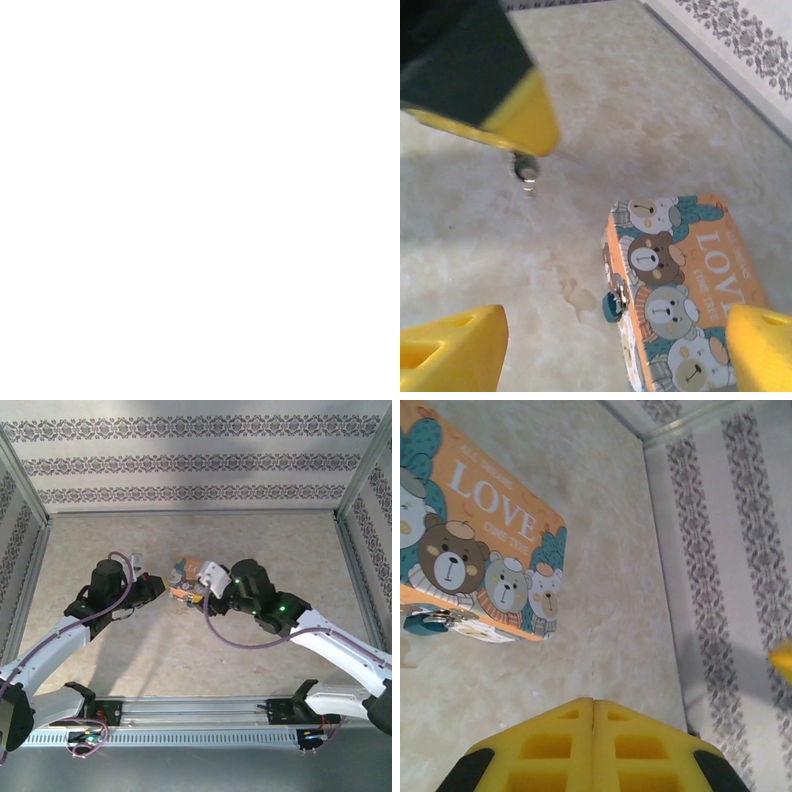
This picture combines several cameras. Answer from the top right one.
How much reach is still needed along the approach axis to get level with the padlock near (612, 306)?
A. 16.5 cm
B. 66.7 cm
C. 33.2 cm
A.

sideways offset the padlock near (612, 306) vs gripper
0.3 cm to the left.

